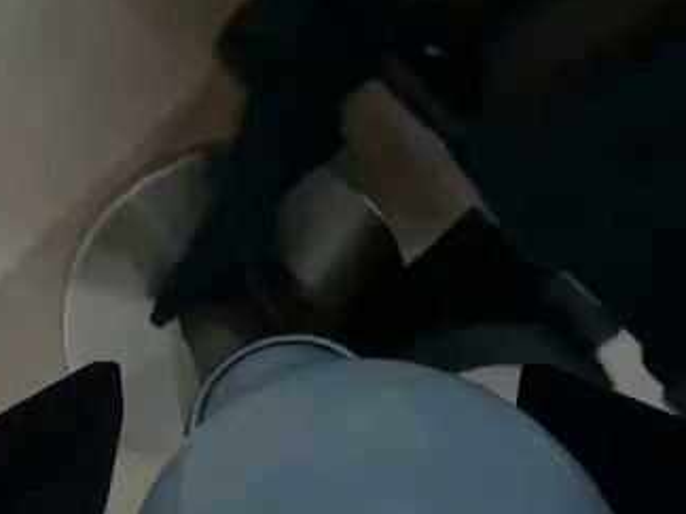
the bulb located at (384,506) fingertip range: 0.043 m
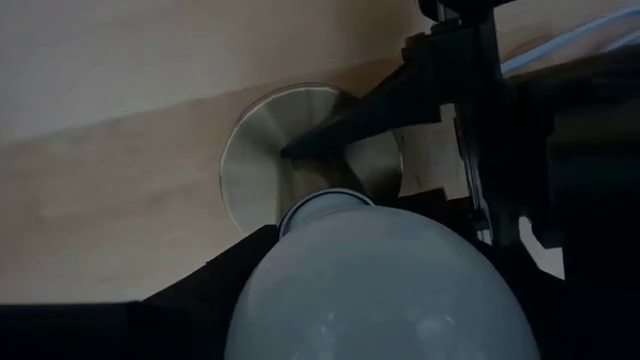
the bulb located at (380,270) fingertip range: 0.052 m
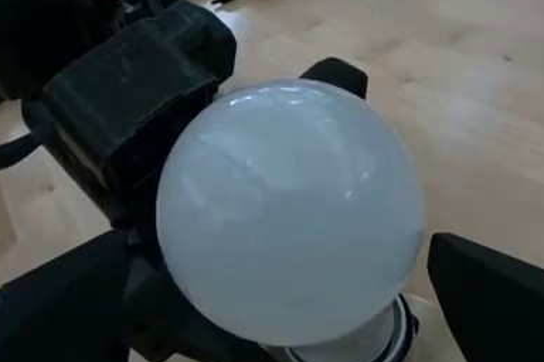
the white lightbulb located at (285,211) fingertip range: 0.024 m
